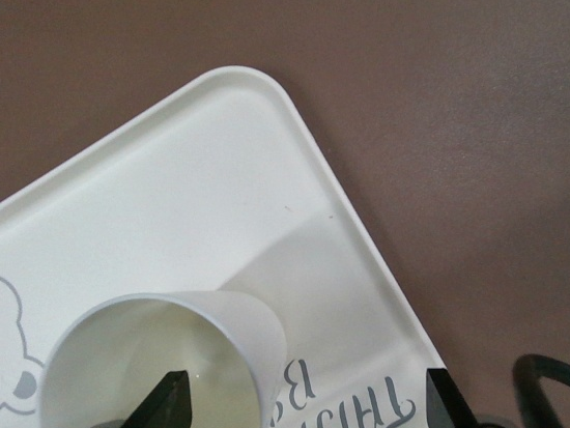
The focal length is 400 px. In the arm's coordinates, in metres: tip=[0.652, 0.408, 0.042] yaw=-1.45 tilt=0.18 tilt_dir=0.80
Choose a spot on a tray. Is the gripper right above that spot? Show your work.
Tray: at (212, 192)
Going straight down, the gripper lands at: (321, 348)
Offset right in the image ≈ -0.056 m
Offset up in the image ≈ 0.081 m
Image right, in the arm's axes = (cos(yaw), sin(yaw)) = (cos(-1.45), sin(-1.45)) = (0.121, -0.993)
Image up, in the arm's axes = (-sin(yaw), cos(yaw)) = (0.993, 0.121)
Move = offset right × image right + offset up × image up = -0.056 × (0.121, -0.993) + 0.081 × (0.993, 0.121) = (0.074, 0.065) m
Target = tip + move = (0.652, 0.408) + (0.074, 0.065) = (0.726, 0.473) m
Distance to move = √(0.074² + 0.065²) = 0.098 m
Lined up (within 0.02 m)? 0.098 ≥ 0.02, so no
